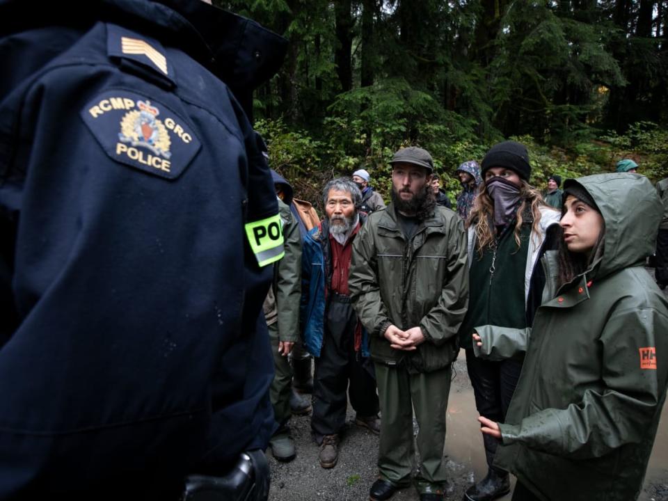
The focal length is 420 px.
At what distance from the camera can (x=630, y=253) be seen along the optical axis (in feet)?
6.07

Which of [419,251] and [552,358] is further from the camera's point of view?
[419,251]

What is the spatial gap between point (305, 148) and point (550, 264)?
869cm

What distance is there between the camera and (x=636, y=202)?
1.83 meters

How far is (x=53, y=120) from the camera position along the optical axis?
2.01ft

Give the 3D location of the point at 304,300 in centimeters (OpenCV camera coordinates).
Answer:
(-26, 45, 372)

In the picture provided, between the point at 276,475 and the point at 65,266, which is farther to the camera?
the point at 276,475

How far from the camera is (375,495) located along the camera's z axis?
2.99 meters

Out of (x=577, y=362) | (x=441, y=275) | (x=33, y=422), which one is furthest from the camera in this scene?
(x=441, y=275)

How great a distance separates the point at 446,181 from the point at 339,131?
3003 mm

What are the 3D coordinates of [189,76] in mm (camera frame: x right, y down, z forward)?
(-281, -338, 817)

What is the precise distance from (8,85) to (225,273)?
435 millimetres

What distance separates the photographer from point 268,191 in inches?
43.5

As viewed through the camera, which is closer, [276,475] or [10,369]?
[10,369]

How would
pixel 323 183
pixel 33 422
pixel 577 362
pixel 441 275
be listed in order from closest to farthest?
pixel 33 422, pixel 577 362, pixel 441 275, pixel 323 183

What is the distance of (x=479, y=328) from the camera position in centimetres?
247

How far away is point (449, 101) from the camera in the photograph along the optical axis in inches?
481

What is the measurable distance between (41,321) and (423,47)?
11.8 m

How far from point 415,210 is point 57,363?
9.01 ft

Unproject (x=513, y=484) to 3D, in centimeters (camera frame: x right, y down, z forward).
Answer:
(135, 175, 314)

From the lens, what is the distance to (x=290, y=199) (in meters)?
3.79

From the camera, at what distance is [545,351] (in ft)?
6.83

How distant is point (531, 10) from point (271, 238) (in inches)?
472
